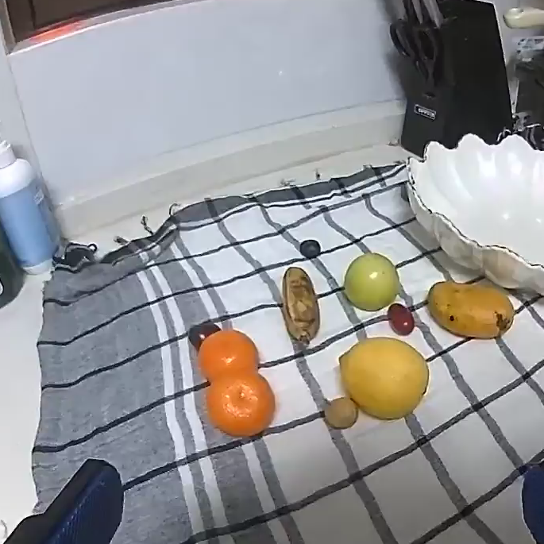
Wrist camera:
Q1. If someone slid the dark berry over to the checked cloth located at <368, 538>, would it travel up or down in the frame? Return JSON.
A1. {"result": "down"}

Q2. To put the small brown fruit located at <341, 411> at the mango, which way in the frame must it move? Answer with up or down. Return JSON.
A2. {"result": "up"}

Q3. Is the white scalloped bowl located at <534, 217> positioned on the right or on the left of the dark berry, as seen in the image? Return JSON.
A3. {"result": "right"}

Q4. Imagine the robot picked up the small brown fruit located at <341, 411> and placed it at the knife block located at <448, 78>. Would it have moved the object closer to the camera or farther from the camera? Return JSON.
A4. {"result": "farther"}

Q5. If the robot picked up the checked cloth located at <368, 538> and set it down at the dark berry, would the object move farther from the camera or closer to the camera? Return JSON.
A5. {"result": "farther"}

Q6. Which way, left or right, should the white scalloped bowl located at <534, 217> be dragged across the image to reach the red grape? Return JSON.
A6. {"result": "left"}

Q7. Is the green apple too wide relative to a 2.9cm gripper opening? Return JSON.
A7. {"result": true}

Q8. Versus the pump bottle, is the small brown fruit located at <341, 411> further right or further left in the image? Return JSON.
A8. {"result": "right"}

